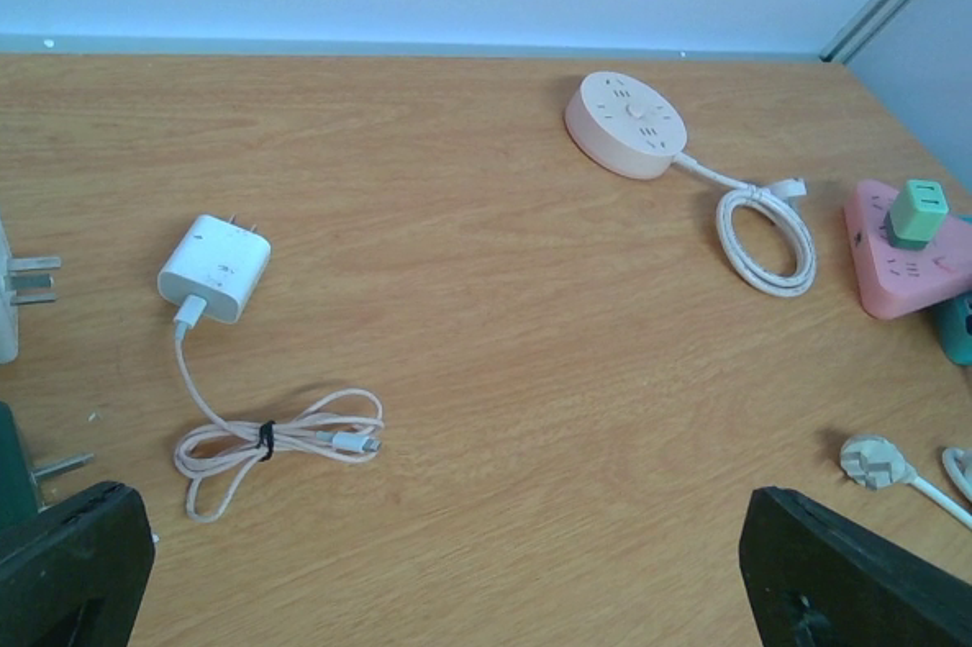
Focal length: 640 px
- Exchanging the loose white plug with the white charger, does the white charger travel toward the image's right or left side?
- Right
- If a tool sweeps the white charger leftward in the camera image, does the white charger get closer to the loose white plug?
- No
- If the photo were rotated 90 degrees clockwise, which would be further right: the loose white plug or the white charger?
- The white charger
- Which of the white charger or the loose white plug leaves more empty space between itself and the top of the image?
- The loose white plug
